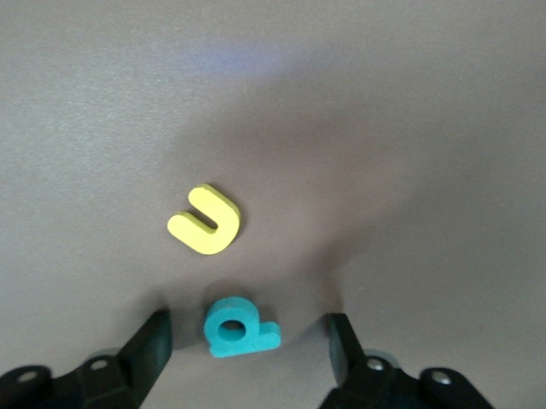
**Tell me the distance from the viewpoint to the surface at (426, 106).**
Around 12.8 cm.

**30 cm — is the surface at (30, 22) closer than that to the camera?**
Yes.

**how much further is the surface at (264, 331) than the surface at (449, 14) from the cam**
Around 2.4 cm.

